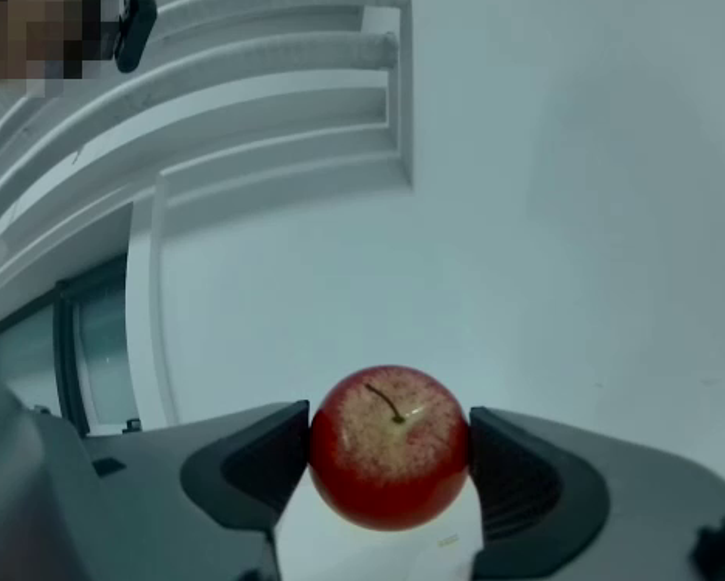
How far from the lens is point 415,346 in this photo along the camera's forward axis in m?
0.672

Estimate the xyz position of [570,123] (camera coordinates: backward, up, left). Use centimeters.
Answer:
(-21.4, 24.5, -29.3)

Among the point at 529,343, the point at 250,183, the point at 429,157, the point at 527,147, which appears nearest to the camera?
the point at 527,147

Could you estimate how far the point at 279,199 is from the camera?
28.98 inches

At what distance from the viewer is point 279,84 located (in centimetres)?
68.1

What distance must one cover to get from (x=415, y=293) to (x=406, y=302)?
43 mm

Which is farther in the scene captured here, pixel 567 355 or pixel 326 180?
pixel 326 180

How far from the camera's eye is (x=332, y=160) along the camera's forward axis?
0.789 meters

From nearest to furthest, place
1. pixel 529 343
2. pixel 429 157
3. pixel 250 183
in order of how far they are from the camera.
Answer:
pixel 529 343 → pixel 429 157 → pixel 250 183

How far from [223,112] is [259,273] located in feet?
2.087

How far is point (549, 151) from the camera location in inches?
10.57

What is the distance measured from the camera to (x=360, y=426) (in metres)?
0.072

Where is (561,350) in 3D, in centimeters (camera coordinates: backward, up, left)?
(-34.3, -11.7, -37.3)

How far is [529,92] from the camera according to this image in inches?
10.07

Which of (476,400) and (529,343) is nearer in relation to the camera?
(529,343)

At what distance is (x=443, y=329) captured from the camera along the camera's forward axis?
0.691 meters

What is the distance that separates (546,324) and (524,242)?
6.63 inches

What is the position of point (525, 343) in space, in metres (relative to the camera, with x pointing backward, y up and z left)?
(-0.439, -0.119, -0.361)

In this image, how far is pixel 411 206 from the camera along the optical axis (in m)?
0.777

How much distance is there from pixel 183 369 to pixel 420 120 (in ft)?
3.384

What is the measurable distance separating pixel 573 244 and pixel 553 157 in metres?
0.143

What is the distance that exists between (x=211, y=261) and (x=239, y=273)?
10.8 cm

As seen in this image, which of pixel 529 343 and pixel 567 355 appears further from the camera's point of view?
pixel 529 343
